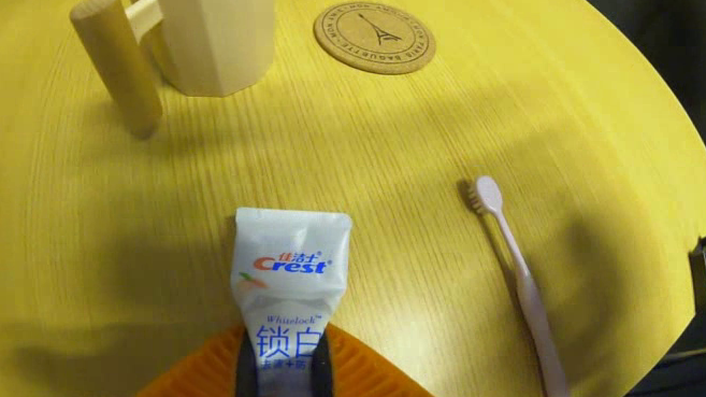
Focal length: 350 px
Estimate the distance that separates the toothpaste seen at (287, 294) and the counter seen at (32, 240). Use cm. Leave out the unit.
15.4

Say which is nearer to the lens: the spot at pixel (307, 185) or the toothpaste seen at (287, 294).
toothpaste seen at (287, 294)

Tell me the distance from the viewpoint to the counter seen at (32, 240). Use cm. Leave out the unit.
13.1

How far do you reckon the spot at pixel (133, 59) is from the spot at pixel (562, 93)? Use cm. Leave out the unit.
31.0

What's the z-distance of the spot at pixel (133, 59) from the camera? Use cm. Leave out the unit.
11.1

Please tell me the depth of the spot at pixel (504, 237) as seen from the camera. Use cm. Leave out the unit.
17.9

